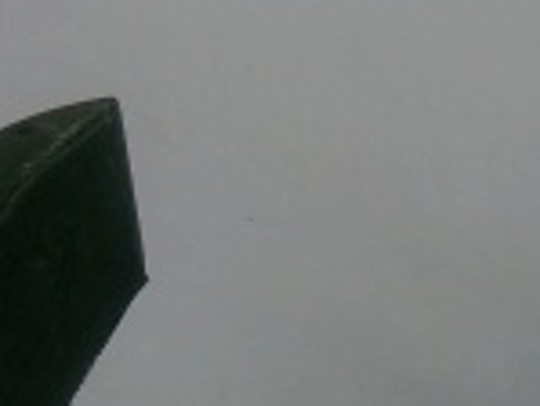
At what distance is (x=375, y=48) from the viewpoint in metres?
0.236

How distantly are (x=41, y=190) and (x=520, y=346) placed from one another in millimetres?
111

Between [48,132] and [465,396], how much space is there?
100mm

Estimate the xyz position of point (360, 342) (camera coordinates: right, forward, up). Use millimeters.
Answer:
(19, 164, -29)

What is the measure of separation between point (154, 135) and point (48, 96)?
0.038 metres

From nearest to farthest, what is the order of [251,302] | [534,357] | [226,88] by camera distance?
[534,357], [251,302], [226,88]

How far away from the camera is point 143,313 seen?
0.586ft

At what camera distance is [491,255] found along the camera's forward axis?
17.4 centimetres

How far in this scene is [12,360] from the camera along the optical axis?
74mm

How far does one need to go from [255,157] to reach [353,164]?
25 mm

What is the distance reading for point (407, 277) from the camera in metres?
0.174

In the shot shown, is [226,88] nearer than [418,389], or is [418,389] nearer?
[418,389]

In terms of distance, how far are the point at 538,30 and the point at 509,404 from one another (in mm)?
130

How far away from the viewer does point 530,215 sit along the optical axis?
0.181 metres

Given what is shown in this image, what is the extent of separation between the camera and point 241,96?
0.746ft

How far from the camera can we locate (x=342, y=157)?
0.667 ft

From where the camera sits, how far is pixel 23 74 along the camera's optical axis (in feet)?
0.810

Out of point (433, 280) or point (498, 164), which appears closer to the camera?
point (433, 280)

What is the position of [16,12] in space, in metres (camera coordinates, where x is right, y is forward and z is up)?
(-0.079, 0.272, 0.062)

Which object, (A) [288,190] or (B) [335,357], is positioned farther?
(A) [288,190]

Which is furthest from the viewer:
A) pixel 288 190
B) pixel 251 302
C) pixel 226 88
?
pixel 226 88

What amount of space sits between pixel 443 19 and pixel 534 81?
0.041 meters

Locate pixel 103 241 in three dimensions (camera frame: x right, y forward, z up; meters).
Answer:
(-0.017, 0.087, -0.004)
